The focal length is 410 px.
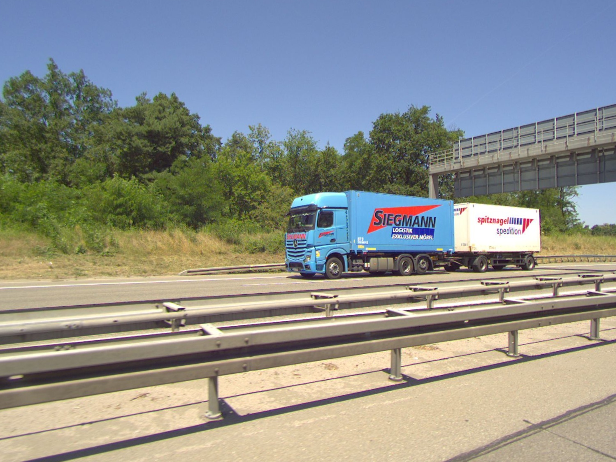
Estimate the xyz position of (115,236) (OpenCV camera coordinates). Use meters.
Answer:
(-10.94, 0.33, 22.43)

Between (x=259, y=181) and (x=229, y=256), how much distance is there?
15834mm

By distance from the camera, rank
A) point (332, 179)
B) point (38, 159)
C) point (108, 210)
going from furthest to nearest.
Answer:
point (332, 179)
point (38, 159)
point (108, 210)

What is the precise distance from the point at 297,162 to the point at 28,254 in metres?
46.1

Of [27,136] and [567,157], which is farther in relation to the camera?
[27,136]

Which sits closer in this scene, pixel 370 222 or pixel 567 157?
pixel 370 222

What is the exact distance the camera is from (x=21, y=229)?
6.44 m

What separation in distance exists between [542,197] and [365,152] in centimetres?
4262

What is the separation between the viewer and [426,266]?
22156mm

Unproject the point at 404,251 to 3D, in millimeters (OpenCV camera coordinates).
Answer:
(5205, 1068, 22435)

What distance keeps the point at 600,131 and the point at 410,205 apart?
13.2 m

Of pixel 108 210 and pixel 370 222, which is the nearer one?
pixel 370 222

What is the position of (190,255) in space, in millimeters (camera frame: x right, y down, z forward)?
(-7028, 1399, 23782)

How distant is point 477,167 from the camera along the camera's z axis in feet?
108

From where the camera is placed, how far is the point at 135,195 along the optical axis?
2511 centimetres

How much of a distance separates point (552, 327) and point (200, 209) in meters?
29.5

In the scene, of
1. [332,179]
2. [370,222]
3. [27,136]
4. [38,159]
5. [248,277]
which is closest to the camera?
[248,277]

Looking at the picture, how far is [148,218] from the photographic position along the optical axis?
2483 cm

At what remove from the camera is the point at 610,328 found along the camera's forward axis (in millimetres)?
6978

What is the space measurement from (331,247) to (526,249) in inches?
670

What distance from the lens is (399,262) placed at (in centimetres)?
2127

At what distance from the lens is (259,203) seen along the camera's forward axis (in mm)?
35382

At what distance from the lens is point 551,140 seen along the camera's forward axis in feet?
84.6
